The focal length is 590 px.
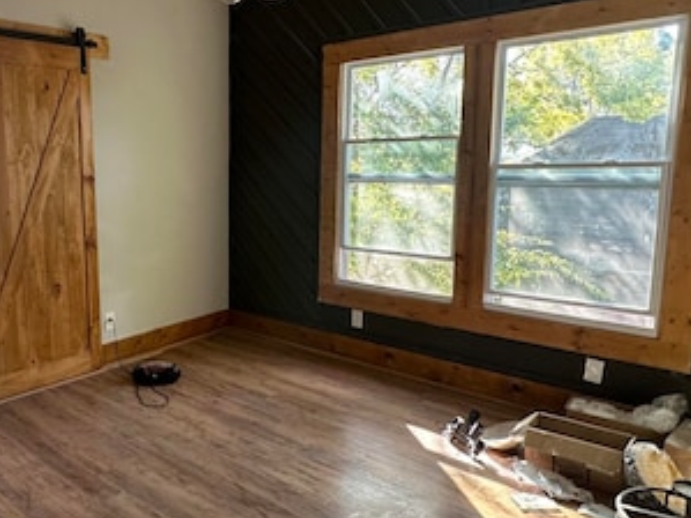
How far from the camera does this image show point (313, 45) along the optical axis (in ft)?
14.1

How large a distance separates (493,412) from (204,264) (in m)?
2.44

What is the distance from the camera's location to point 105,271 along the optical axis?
393 cm

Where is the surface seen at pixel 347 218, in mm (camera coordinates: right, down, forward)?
(-40, -297, 4373)

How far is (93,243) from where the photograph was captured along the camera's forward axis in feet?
12.4

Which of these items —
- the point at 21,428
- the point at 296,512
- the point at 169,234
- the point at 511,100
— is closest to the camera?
the point at 296,512

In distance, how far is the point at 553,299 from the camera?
12.1 feet

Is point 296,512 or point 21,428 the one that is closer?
point 296,512

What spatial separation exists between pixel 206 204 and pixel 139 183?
0.71 metres

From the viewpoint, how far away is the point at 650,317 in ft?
11.3

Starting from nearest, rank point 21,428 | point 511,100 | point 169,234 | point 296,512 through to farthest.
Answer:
point 296,512, point 21,428, point 511,100, point 169,234

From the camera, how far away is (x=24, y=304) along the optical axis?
11.1ft

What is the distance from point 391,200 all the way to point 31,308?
98.7 inches

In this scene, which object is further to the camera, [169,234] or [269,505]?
[169,234]

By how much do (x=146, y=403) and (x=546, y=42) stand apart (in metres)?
3.11

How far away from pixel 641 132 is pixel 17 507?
350 cm

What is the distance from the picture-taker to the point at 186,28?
429cm

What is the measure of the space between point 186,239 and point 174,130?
86cm

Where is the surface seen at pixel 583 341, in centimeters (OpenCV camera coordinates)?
(123, 44, 354)

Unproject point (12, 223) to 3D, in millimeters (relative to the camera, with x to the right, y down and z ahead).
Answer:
(-2053, -220, 3261)

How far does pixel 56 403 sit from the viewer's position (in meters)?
3.34

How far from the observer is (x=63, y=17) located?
3.42 metres
